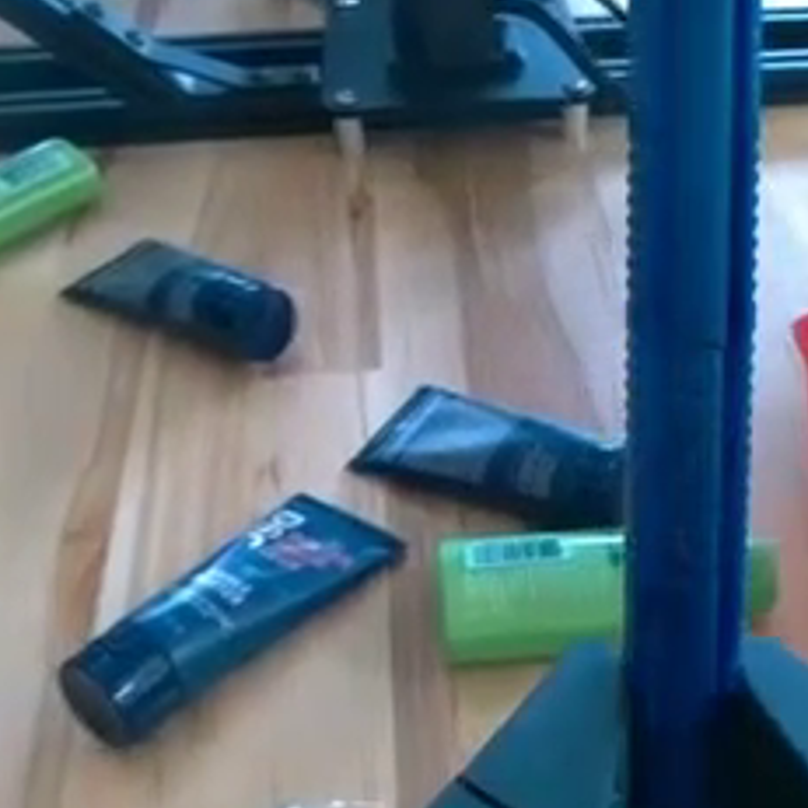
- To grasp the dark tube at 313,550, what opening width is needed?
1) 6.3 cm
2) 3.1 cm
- 2)
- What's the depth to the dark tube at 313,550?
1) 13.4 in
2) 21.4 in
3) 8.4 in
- 1)
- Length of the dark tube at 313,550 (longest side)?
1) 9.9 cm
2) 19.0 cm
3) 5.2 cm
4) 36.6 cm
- 1)
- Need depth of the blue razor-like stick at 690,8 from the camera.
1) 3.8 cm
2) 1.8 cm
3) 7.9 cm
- 3)
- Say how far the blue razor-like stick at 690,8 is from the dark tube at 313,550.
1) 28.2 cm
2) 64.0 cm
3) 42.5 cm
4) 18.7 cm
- 1)
